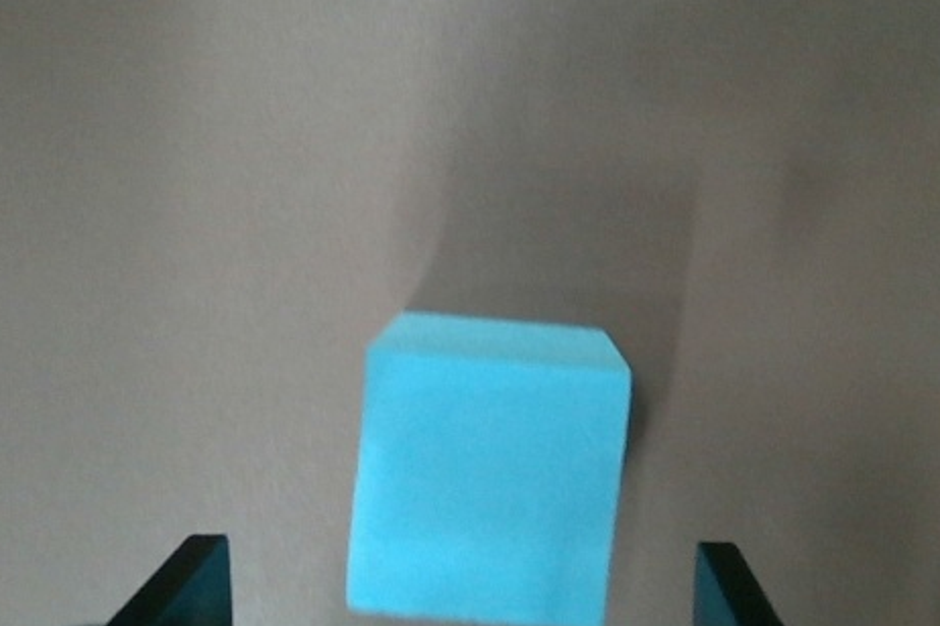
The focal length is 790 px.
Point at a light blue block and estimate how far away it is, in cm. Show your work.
Pixel: (495, 421)
Opposite edges: (362, 459), (619, 483)
Size in the image = sqrt((619 - 362)**2 + (483 - 459)**2) = 258 px
Actual size ~ 5.7 cm
Depth = focal length * actual size / size in the image = 790 * 5.7 / 258 = 17.5 cm
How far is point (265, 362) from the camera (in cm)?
23.1
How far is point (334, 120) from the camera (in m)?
0.224
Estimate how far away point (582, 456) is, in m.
0.173
